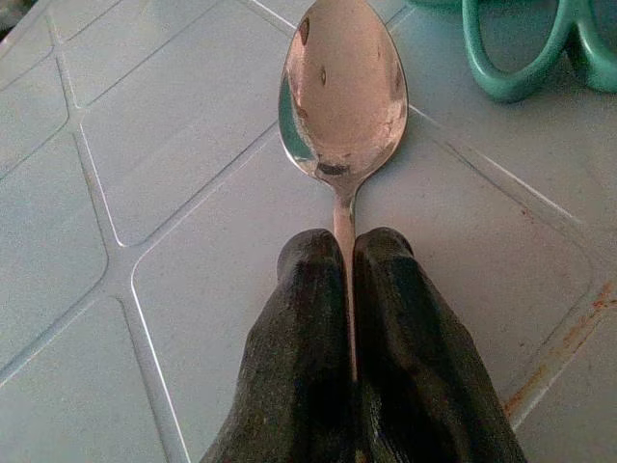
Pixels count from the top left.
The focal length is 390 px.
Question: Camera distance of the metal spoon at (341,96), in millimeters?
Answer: about 122 millimeters

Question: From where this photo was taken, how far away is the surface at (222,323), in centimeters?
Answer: about 10.3 centimeters

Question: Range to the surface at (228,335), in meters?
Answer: about 0.101 meters

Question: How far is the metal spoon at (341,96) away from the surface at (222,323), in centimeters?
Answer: about 7.6 centimeters

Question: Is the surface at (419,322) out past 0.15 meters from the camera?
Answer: no

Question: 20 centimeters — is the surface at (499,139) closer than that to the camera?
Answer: yes

